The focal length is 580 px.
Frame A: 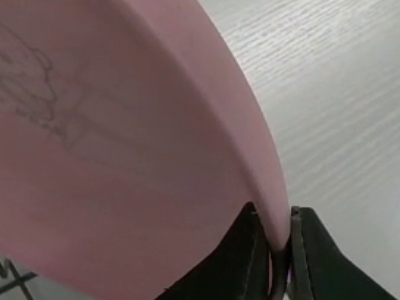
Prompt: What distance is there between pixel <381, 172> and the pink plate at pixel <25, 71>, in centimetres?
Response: 23.1 cm

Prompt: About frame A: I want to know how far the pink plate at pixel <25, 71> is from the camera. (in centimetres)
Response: 17.4 cm

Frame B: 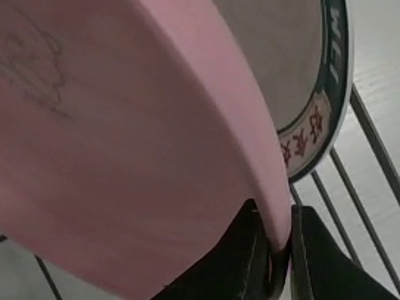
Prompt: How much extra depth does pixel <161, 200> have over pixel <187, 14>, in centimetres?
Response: 8.7 cm

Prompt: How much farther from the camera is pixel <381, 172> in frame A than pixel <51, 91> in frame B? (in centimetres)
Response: 15.6 cm

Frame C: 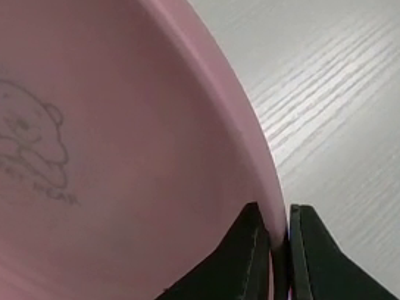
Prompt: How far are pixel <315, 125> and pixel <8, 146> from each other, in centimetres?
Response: 19.8 cm

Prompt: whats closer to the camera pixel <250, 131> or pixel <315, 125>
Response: pixel <250, 131>

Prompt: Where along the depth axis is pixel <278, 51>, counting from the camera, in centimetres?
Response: 35.4 cm

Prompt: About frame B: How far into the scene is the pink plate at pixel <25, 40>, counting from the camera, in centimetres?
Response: 17.1 cm

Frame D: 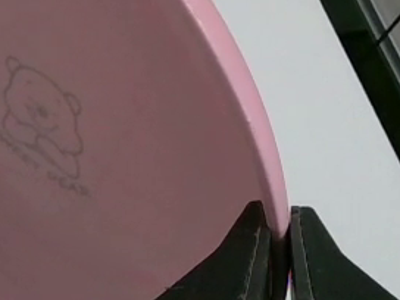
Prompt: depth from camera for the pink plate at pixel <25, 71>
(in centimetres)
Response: 19.2 cm

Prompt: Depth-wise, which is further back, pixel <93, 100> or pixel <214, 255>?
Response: pixel <93, 100>

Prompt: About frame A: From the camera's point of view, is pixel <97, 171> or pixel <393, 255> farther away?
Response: pixel <393, 255>

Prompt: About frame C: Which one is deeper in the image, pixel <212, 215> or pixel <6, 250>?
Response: pixel <6, 250>

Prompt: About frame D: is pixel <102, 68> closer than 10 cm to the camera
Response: no

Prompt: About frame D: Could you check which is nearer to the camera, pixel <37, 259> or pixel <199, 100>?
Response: pixel <199, 100>

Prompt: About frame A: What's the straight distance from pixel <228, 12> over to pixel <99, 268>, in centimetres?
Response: 17.0 cm

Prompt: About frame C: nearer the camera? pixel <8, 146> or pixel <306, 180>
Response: pixel <8, 146>

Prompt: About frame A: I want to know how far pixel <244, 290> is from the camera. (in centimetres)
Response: 9.3 cm

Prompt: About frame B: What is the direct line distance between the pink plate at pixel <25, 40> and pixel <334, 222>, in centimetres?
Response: 23.5 cm

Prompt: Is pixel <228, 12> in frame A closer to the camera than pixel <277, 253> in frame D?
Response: no

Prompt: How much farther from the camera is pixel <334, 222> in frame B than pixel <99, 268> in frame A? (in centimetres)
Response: 13.3 cm

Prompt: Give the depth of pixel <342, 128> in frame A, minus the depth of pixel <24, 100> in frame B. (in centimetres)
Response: 14.1 cm

